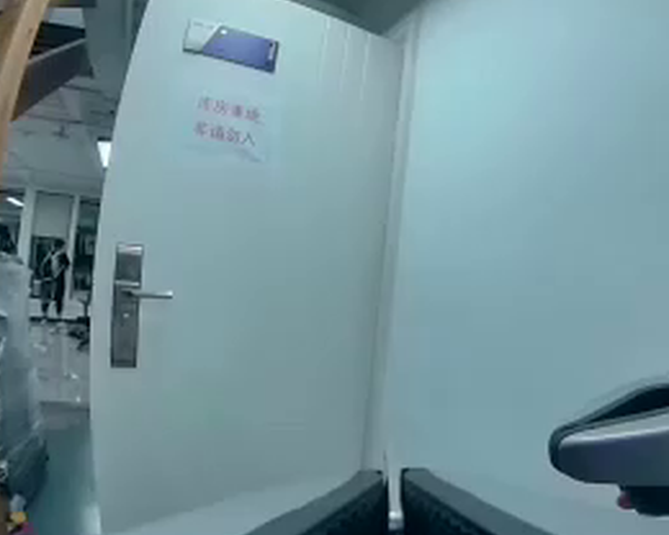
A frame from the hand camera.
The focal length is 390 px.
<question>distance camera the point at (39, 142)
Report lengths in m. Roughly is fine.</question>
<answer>3.75 m.</answer>
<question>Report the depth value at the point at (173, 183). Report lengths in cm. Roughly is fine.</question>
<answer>111 cm.</answer>
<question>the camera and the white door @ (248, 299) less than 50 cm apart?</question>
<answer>No.</answer>
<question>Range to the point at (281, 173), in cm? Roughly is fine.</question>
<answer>124 cm.</answer>
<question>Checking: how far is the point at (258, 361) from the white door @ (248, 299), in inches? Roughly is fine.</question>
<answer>8 in.</answer>
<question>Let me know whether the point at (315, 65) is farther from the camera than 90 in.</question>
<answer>No.</answer>
